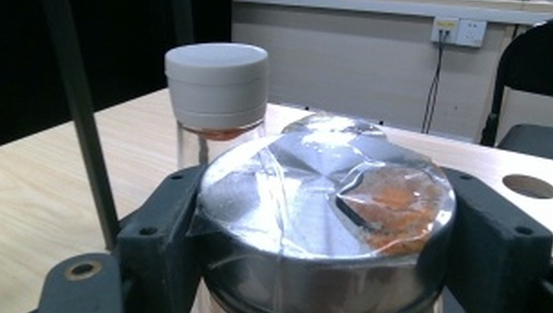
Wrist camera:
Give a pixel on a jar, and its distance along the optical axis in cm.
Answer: (x=326, y=216), 8cm
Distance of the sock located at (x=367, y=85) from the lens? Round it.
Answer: Not in view.
